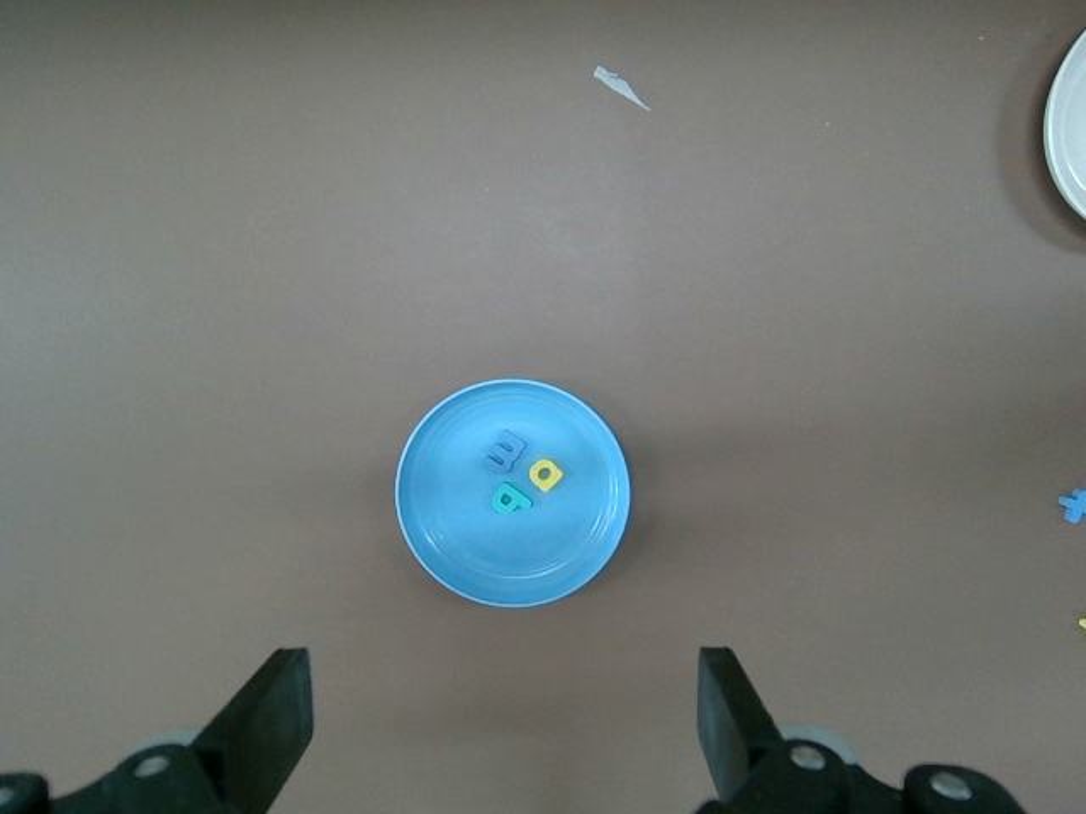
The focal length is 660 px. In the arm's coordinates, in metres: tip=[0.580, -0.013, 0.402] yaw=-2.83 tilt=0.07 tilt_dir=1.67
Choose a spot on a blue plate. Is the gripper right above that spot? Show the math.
Blue plate: at (515, 475)
Going straight down, the gripper lands at: (543, 412)
Gap right in the image: about -0.025 m
Gap up in the image: about -0.055 m
Image right, in the arm's axes = (cos(yaw), sin(yaw)) = (cos(-2.83), sin(-2.83)) = (-0.952, -0.307)
Image up, in the arm's axes = (-sin(yaw), cos(yaw)) = (0.307, -0.952)
Move = gap right * image right + gap up * image up = -0.025 * (-0.952, -0.307) + (-0.055) * (0.307, -0.952) = (0.007, 0.060) m
New position = tip + move = (0.580, -0.013) + (0.007, 0.060) = (0.587, 0.047) m
Length of the move = sqrt(0.007^2 + 0.060^2) = 0.060 m
Lined up (within 0.02 m)? 0.060 >= 0.02, so no
